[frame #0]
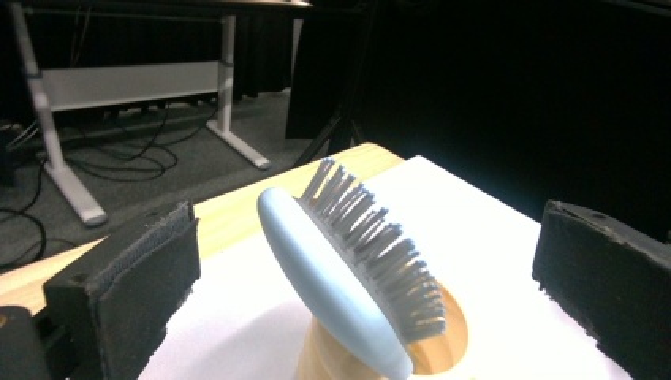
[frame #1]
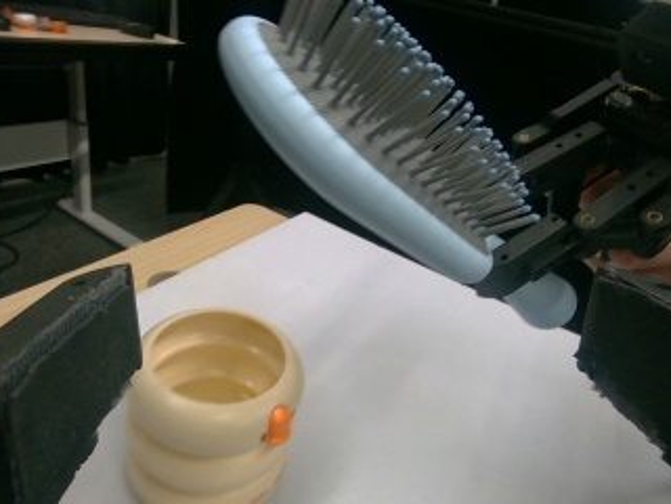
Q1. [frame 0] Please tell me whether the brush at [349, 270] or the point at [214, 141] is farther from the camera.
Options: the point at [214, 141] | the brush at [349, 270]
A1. the point at [214, 141]

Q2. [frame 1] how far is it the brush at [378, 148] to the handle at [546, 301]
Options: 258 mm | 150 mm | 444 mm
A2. 150 mm

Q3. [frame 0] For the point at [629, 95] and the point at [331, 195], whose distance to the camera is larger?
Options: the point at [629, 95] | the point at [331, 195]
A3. the point at [629, 95]

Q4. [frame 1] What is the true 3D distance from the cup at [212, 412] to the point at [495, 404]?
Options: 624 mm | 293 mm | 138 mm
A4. 293 mm

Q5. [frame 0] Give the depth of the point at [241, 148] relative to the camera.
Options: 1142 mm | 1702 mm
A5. 1702 mm

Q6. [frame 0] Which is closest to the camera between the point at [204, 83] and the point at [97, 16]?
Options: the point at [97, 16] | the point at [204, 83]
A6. the point at [97, 16]

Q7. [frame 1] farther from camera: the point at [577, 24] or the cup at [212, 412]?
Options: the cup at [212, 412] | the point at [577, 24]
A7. the point at [577, 24]

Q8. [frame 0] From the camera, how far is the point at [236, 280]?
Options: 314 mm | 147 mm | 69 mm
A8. 314 mm

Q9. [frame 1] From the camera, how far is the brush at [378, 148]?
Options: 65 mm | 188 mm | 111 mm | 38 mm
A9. 111 mm

